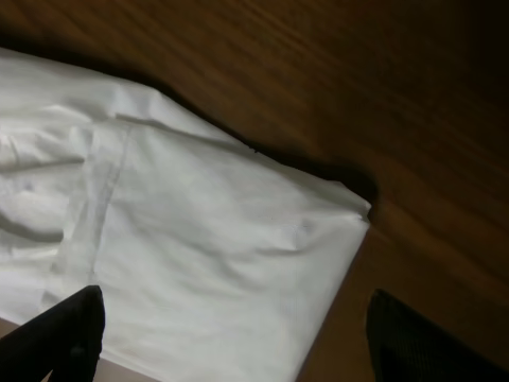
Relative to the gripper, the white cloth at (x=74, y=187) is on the left.
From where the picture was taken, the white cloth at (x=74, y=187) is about 25.5 cm away.
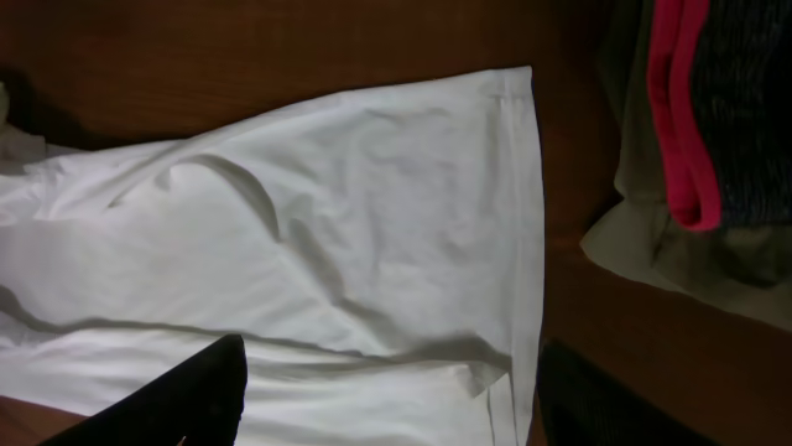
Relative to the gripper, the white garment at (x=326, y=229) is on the left.
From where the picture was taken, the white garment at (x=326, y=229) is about 33.0 cm away.
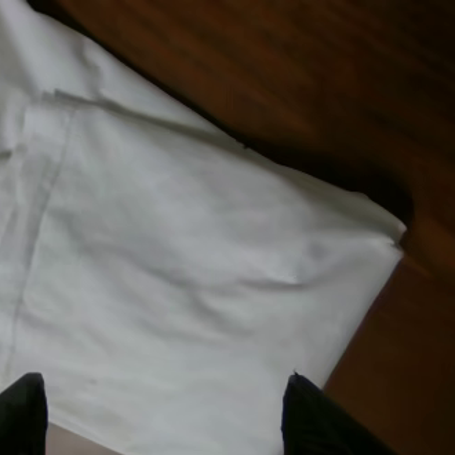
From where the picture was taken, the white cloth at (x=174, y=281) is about 24.4 cm away.
